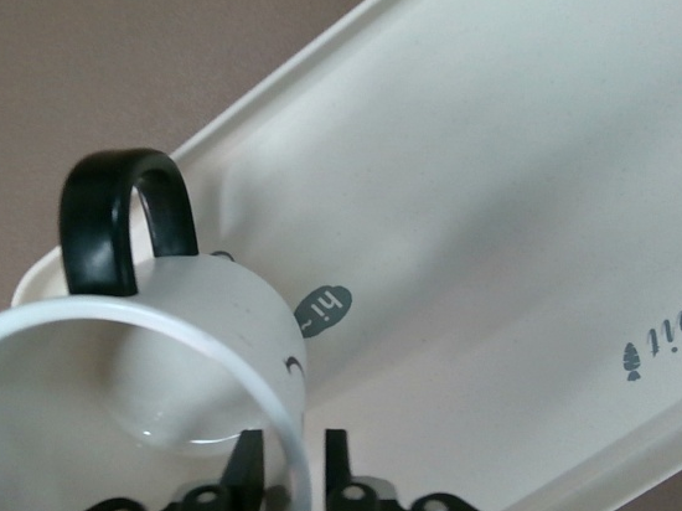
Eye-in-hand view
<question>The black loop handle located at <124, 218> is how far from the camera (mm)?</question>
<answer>109</answer>
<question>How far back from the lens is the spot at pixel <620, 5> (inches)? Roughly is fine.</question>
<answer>7</answer>
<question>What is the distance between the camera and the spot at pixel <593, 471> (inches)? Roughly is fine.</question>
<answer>8</answer>
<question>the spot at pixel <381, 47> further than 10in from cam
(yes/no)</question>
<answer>no</answer>
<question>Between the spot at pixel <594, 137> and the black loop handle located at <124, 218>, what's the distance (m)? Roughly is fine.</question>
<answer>0.17</answer>
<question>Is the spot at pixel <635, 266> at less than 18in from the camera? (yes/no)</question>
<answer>yes</answer>
